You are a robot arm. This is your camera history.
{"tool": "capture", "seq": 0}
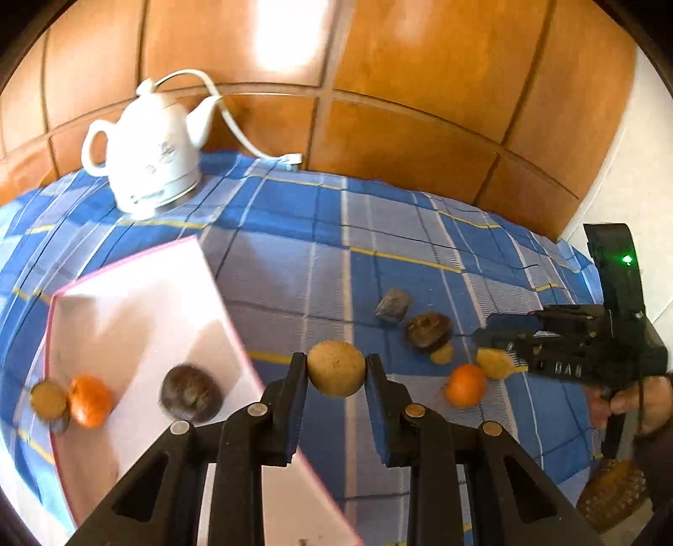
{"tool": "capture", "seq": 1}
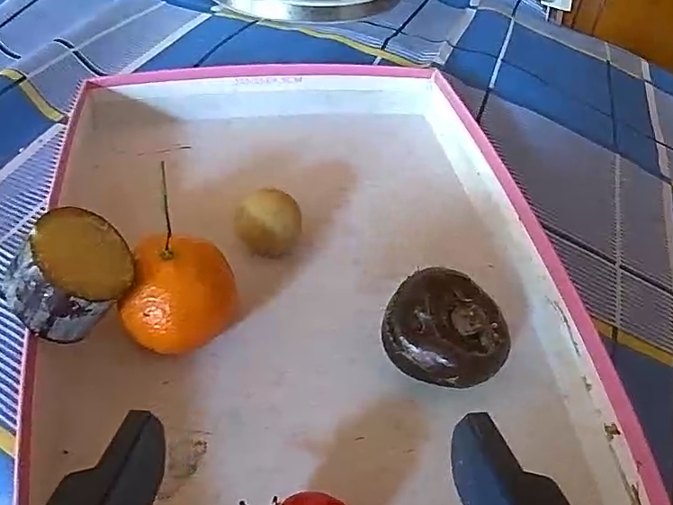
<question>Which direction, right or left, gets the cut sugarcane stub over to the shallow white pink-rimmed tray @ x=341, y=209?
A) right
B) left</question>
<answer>A</answer>
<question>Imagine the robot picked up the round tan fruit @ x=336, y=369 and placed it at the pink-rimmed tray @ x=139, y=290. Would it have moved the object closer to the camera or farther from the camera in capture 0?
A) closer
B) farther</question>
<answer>B</answer>
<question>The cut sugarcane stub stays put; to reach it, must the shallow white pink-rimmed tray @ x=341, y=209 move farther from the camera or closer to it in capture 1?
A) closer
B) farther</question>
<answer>A</answer>
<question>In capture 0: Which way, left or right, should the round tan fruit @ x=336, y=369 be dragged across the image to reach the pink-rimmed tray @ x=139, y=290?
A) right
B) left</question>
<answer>B</answer>
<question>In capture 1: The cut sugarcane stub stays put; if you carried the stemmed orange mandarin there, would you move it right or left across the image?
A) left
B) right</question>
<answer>A</answer>
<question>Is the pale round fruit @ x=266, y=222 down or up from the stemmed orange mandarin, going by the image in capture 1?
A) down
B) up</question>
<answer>B</answer>
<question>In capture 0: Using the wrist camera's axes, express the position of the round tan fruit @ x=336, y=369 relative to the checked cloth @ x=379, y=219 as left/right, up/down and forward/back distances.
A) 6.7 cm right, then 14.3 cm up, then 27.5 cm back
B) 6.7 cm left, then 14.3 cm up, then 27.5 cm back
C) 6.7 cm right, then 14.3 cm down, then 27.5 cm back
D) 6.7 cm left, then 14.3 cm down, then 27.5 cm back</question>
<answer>D</answer>
